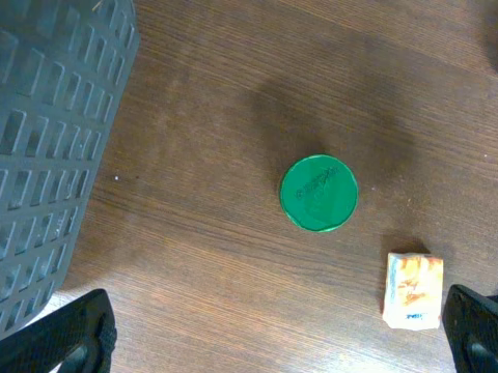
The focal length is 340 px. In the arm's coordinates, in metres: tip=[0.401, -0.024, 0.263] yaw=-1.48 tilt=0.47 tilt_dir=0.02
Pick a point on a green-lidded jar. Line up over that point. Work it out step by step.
Green-lidded jar: pixel (317, 185)
Spot straight below the gripper: (270, 221)
Error right in the image ≈ 0.039 m
Error up in the image ≈ 0.038 m
Image right, in the arm's axes = (cos(yaw), sin(yaw)) = (cos(-1.48), sin(-1.48)) = (0.091, -0.996)
Image up, in the arm's axes = (-sin(yaw), cos(yaw)) = (0.996, 0.091)
Move = error right · image right + error up · image up = 0.039 · (0.091, -0.996) + 0.038 · (0.996, 0.091) = (0.041, -0.035) m
New position = tip + move = (0.401, -0.024) + (0.041, -0.035) = (0.442, -0.059) m
Distance to move = √(0.041² + (-0.035)²) = 0.054 m
Lined up before the move (within 0.02 m)? 0.054 ≥ 0.02, so no
